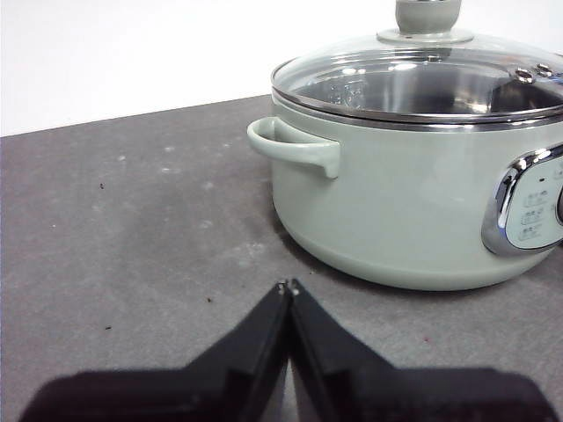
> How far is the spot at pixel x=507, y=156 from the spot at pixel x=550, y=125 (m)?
Looks like 0.029 m.
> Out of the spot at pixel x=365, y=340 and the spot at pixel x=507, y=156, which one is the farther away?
The spot at pixel x=365, y=340 is further.
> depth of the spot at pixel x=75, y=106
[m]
About 0.699 m.
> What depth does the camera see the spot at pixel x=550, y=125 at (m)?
Somewhere near 0.229 m.
